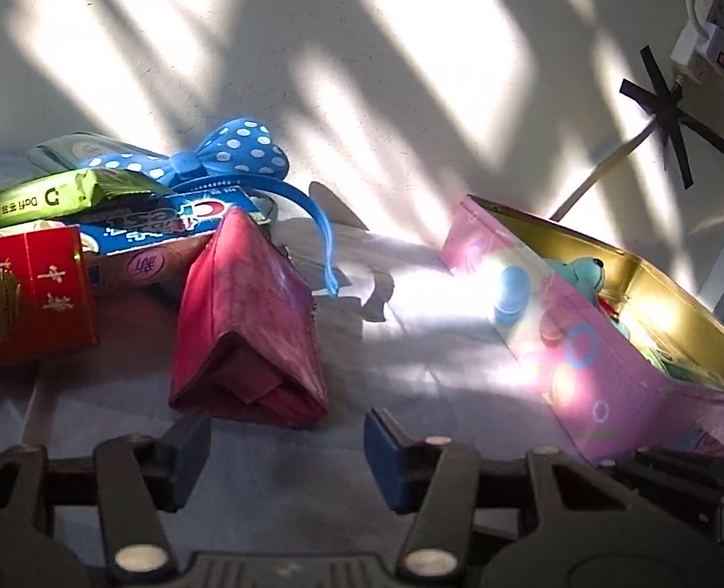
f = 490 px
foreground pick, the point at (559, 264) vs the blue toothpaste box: blue toothpaste box
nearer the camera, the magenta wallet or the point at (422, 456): point at (422, 456)
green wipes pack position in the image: (37, 202)
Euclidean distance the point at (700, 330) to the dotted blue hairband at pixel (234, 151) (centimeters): 54.0
